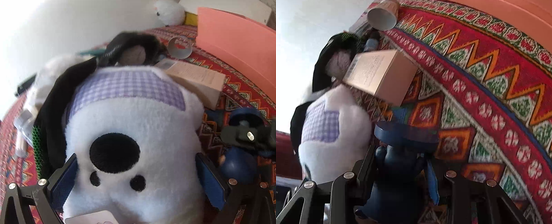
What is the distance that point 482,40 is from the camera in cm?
11.5

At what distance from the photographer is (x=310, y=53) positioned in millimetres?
500

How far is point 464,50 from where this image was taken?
0.411 feet

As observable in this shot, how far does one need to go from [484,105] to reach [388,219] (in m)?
0.12

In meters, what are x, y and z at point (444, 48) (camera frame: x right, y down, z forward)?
(0.036, -0.072, 0.143)

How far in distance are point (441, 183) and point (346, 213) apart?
0.184ft

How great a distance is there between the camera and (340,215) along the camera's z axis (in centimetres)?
4.2

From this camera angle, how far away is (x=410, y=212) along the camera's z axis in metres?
0.10

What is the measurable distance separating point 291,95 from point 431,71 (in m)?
0.85

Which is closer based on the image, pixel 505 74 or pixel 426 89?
pixel 505 74

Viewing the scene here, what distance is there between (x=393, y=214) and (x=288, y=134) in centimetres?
109.9

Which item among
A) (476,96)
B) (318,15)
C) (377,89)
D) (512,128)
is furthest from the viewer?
(318,15)

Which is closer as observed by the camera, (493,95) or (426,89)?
(493,95)

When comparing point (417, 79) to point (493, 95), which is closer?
point (493, 95)

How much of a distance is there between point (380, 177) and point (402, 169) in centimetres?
2.2

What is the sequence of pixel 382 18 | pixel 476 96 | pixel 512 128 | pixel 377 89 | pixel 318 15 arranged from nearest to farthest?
pixel 512 128 < pixel 476 96 < pixel 377 89 < pixel 382 18 < pixel 318 15

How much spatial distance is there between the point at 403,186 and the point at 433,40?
16.4 cm

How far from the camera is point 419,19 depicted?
0.19 metres

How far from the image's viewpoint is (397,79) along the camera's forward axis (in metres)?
0.15

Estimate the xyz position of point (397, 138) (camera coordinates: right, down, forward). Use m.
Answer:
(-0.011, 0.017, 0.089)

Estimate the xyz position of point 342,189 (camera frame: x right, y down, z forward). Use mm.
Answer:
(-38, 43, 59)

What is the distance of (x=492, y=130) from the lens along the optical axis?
0.300 ft

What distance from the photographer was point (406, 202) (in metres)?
0.10
